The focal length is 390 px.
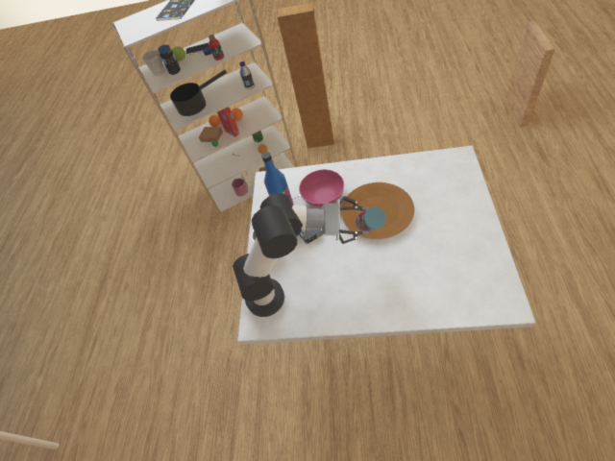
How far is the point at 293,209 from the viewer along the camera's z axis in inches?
43.78

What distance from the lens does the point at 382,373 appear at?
1.881 m

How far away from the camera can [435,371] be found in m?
1.845

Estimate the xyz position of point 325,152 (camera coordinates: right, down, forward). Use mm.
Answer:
(129, -566, 2832)

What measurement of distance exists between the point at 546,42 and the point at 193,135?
213.2 centimetres

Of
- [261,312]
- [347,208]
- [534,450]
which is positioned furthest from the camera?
[534,450]

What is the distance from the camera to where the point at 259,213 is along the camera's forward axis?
1.034 m

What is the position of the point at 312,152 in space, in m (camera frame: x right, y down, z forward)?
(0.039, -0.571, 2.854)

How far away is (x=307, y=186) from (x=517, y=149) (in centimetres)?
174.2

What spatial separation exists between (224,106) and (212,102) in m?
0.090

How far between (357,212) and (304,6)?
1.368 m

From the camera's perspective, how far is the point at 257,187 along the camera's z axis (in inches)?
62.81

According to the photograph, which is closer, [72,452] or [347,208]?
[347,208]

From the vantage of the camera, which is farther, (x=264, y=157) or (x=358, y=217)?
(x=264, y=157)

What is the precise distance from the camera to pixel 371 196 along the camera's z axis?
1.461 meters

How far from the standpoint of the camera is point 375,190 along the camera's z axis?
1.466 m

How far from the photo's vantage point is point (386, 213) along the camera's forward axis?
4.605 feet
